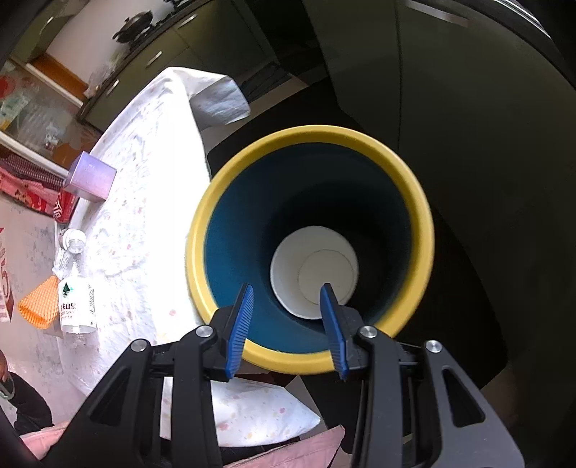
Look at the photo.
**Question:** I want to know how far the surface at (430, 126) is from the camera. In m, please. Round it.
**Answer:** roughly 0.42m

**Question:** Of the bin at (202, 220) and the surface at (283, 56), which one is farther from the camera?
**Answer:** the surface at (283, 56)

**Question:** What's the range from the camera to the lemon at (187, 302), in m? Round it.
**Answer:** not visible

